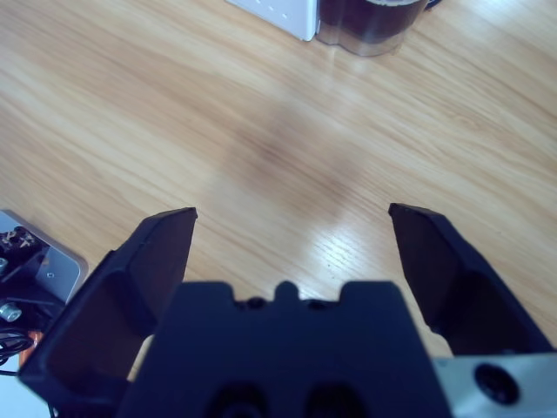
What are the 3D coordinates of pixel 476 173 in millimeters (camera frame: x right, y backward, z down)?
(161, -217, -40)

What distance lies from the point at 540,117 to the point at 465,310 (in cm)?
24.0

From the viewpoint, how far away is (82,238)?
0.242 meters

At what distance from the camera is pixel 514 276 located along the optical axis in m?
0.221

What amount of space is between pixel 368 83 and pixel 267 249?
0.546 ft

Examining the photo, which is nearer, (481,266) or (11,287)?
(481,266)

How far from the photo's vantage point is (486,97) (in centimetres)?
21.2

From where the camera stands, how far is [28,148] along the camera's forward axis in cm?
23.9

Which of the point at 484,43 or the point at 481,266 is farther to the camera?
the point at 484,43

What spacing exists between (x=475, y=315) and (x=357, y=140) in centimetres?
17.8

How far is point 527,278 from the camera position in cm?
22.1

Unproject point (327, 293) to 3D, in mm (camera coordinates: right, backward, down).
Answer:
(38, -233, 64)

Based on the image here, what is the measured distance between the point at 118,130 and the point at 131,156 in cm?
2.6

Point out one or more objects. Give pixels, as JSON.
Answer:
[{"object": "dark water tank", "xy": [374, 23]}]

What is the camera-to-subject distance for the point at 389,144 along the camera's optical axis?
0.220m

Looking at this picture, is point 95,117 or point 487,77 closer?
point 487,77

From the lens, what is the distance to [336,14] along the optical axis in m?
0.179

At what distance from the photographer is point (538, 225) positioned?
8.54 inches
